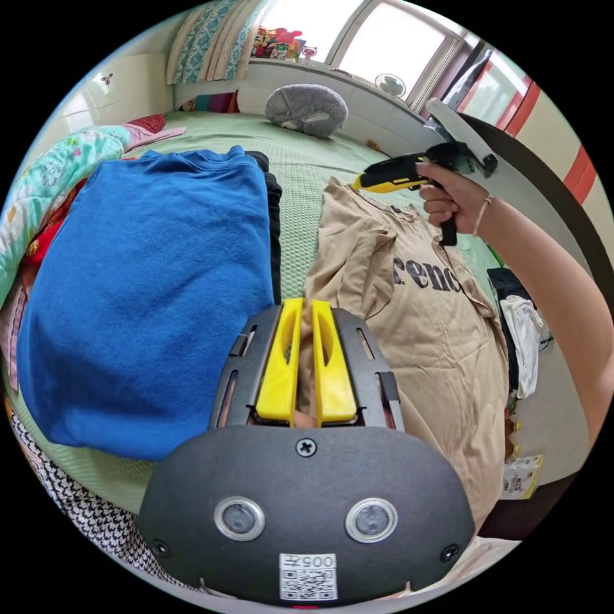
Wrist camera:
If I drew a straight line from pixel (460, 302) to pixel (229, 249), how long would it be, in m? About 0.471 m, straight-line.
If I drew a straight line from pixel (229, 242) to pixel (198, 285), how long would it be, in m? About 0.048 m, straight-line.
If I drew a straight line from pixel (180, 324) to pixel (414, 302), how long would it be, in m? About 0.326 m, straight-line.
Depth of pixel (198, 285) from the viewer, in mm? Its depth is about 120 mm.
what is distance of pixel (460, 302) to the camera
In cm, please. Somewhere near 33.8 cm.
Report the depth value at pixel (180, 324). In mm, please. About 106 mm.
